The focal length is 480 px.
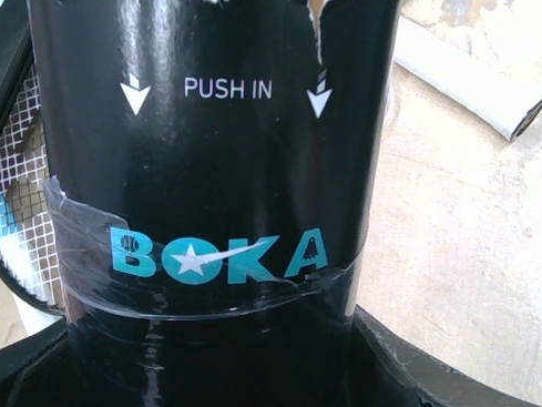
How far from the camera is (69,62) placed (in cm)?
7.3

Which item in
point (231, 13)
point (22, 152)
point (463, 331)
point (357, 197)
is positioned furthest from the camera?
point (22, 152)

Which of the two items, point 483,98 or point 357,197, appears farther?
point 483,98

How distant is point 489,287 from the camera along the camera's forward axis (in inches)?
11.23

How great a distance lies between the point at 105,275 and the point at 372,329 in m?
0.067

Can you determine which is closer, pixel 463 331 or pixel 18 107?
pixel 463 331

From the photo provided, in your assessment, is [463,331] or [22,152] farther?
[22,152]

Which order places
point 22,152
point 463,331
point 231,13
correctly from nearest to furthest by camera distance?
point 231,13
point 463,331
point 22,152

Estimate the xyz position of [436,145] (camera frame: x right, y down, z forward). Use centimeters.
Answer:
(10.8, -3.7, 31.8)

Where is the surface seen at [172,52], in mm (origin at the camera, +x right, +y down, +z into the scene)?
(-14, -21, 67)

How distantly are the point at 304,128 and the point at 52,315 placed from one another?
0.311m

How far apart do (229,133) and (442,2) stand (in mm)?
327

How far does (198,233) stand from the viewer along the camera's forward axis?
76mm

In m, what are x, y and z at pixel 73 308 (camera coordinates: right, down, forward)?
(-0.039, 0.021, 0.091)

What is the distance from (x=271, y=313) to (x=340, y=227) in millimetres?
21

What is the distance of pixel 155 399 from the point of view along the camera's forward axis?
8.6 centimetres

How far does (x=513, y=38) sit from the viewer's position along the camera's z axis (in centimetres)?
32.3

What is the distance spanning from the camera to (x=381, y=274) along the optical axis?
12.01 inches

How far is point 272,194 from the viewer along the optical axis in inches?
3.05

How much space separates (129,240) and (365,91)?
47 millimetres

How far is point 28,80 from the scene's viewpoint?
0.378m

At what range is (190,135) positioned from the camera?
71mm

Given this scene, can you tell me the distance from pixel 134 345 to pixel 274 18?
0.059 m
